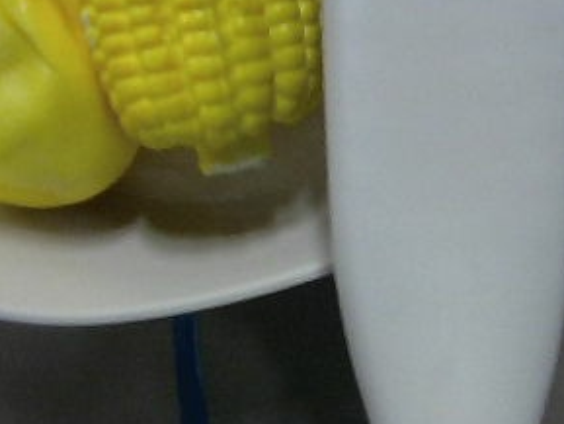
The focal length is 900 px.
I need to know which of the surface at x=484, y=36 and the surface at x=137, y=135 is farther from the camera.
That's the surface at x=137, y=135.
Not the pixel distance, the real one: how far is the surface at x=484, y=36 from the surface at x=391, y=198?
About 2.5 centimeters, straight-line.
Seen from the camera, which is farther off, the surface at x=498, y=194 or the surface at x=178, y=225?
The surface at x=178, y=225 is more distant.
Say the depth of the surface at x=348, y=94.
12.1 centimeters, roughly.
Taking 20 centimeters as the threshold, is the surface at x=391, y=198 beyond it from the camera? (yes/no)
no
